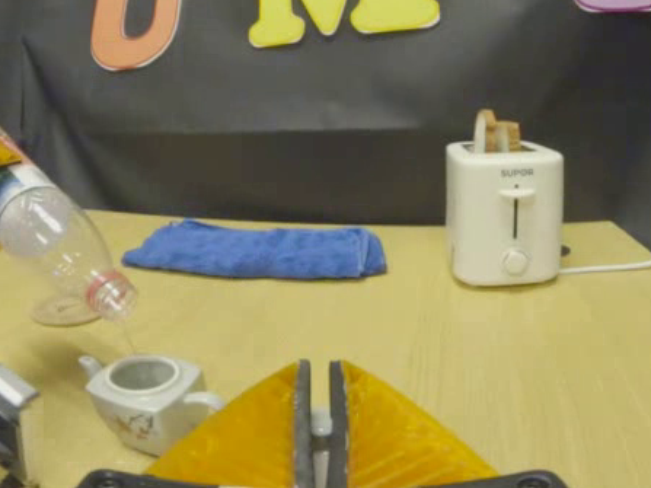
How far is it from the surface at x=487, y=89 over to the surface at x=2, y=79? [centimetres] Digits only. 120.8
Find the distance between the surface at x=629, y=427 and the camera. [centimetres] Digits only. 23.6
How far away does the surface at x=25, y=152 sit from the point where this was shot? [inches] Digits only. 41.4
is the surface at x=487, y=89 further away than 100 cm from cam nope
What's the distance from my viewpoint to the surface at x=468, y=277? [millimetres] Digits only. 503
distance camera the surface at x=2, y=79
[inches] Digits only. 38.2
